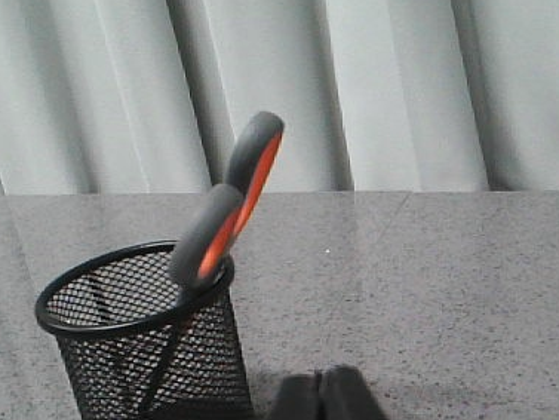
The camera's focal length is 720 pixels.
What depth does the camera see the point at x=266, y=356 at (inches)? Roughly is fine. Number only.

17

Pick the farther one: the point at x=169, y=339 or the point at x=541, y=58.

point at x=541, y=58

Find the distance between the point at x=28, y=364 and the camera. Give it in inches. Roughly is fine. Number only.

19

If you measured from the camera, would the point at x=126, y=193 or the point at x=538, y=361 be closer?

point at x=538, y=361

How far back from the lens is the point at x=178, y=88 (inches)? Roughly is fine. Number only.

29

